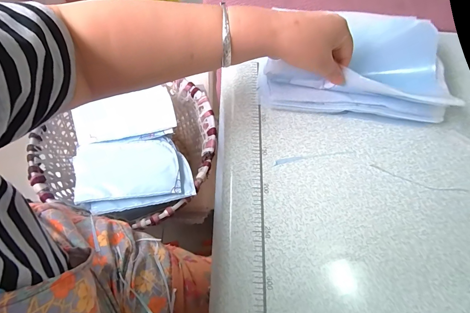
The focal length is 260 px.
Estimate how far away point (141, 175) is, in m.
0.532
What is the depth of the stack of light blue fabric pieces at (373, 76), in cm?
36.0
